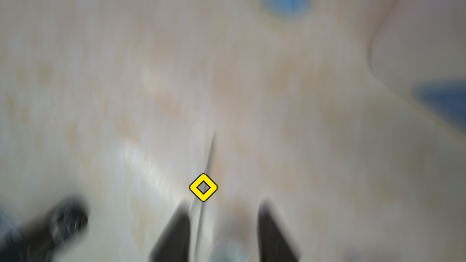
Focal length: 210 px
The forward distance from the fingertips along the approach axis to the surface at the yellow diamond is 101 mm.
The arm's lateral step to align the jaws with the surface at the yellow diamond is 19 mm to the left.
